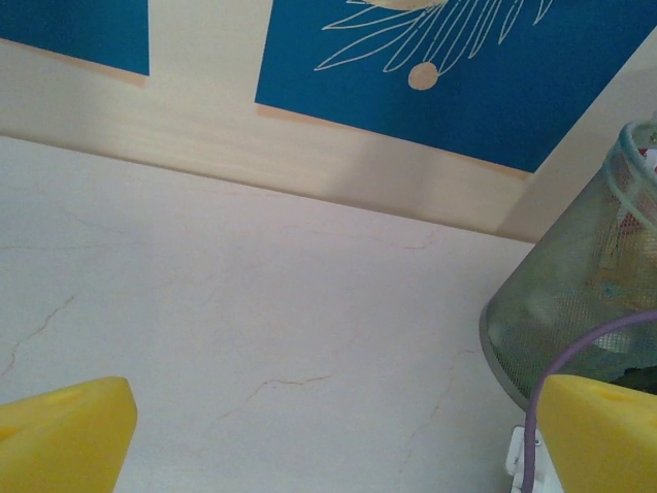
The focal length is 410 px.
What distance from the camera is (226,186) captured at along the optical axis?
57.4 cm

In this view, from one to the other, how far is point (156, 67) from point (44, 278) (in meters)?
0.262

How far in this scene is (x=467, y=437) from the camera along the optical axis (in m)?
0.425

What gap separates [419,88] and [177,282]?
0.367 m

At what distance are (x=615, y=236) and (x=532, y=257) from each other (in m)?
0.117

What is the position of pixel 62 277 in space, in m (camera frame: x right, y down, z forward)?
(-0.272, 0.032, 0.411)

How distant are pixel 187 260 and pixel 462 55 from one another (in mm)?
400

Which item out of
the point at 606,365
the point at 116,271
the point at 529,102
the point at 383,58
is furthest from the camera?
the point at 529,102

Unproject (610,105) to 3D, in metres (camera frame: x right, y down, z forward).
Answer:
(0.367, -0.184, 0.522)

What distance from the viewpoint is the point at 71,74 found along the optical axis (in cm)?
46.7

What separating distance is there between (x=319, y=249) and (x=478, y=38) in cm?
31.4

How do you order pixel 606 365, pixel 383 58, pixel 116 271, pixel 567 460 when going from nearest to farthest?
pixel 567 460 → pixel 606 365 → pixel 116 271 → pixel 383 58

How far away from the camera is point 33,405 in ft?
0.251

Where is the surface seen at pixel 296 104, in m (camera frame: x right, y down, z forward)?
(-0.040, -0.177, 0.507)

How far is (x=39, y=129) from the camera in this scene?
517mm

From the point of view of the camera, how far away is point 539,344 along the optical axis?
426 millimetres

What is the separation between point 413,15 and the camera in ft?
1.429

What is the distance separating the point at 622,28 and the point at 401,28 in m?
0.250

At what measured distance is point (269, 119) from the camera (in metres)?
0.520

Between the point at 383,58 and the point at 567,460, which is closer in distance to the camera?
the point at 567,460

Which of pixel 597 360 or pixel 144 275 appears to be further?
pixel 144 275

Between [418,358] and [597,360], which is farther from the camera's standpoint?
[418,358]

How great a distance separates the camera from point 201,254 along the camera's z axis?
48.3 centimetres
